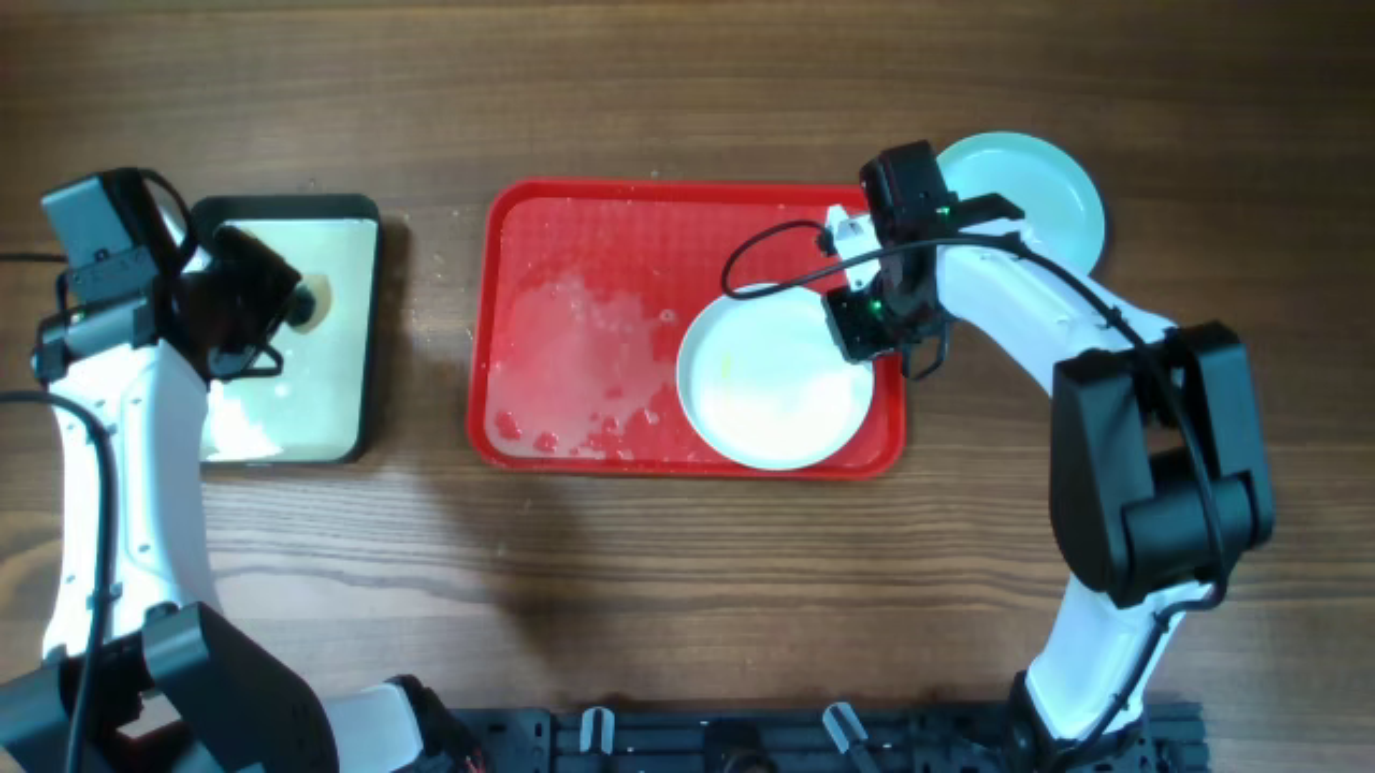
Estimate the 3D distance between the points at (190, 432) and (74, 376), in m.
0.063
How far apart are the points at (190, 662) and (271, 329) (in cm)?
37.9
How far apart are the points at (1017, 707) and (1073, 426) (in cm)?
32.3
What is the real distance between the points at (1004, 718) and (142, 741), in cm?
55.7
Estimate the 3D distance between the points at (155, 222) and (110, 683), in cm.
30.6
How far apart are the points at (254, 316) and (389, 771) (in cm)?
32.6
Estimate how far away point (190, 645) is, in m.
0.397
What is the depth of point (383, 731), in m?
0.633
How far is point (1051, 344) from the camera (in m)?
0.541
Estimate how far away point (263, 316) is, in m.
0.708
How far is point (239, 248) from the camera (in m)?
0.698
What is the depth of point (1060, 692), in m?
0.651
